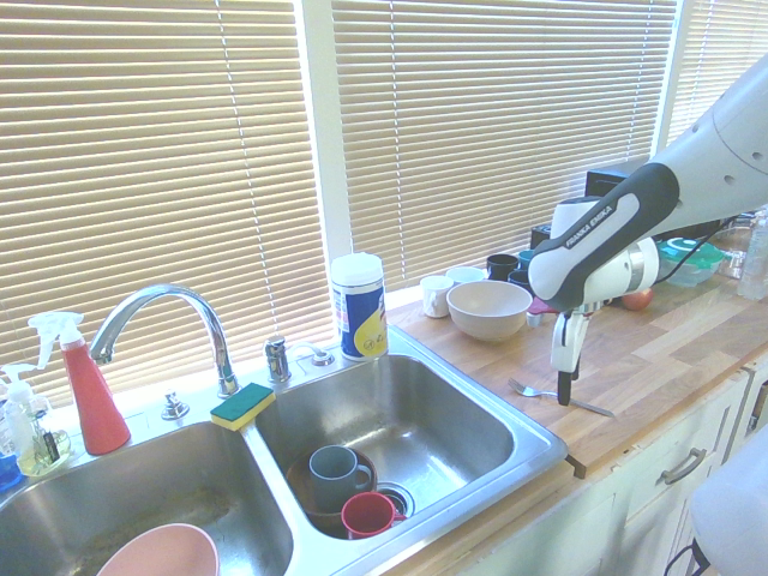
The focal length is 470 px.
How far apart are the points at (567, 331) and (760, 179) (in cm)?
34.1
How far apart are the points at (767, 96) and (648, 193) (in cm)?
12.0
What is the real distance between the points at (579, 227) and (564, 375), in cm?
30.8
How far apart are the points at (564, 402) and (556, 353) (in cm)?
13.4
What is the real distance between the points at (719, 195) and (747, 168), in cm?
3.3
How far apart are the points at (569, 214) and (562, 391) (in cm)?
30.4
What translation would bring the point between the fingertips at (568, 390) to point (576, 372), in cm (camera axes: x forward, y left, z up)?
2.2, -2.4, 2.9
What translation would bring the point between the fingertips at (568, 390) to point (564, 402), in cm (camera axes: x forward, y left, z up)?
-4.2, 2.2, -1.2
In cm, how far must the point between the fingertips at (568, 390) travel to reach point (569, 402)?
5.0
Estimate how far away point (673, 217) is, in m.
0.480
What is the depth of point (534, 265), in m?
0.644
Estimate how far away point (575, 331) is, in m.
0.713
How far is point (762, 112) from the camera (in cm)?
39.2
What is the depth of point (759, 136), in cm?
40.1
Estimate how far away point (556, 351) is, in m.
0.728
